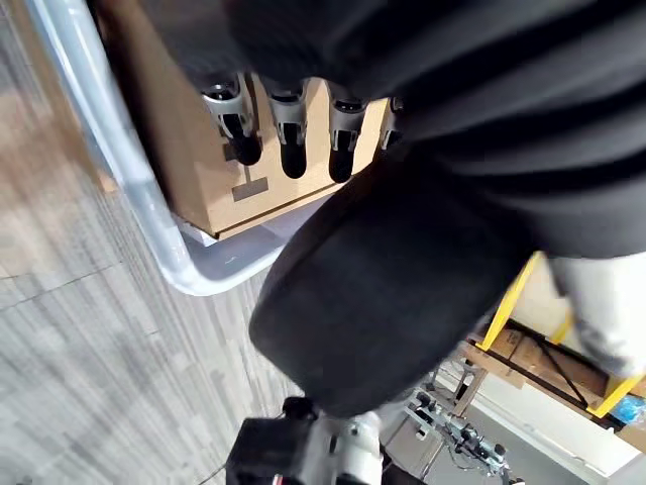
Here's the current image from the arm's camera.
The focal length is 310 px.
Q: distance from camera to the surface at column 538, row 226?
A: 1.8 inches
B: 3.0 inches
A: B: 3.0 inches
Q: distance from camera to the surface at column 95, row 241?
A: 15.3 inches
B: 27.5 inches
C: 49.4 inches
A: B: 27.5 inches
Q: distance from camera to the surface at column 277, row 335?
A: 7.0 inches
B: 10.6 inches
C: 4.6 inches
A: C: 4.6 inches
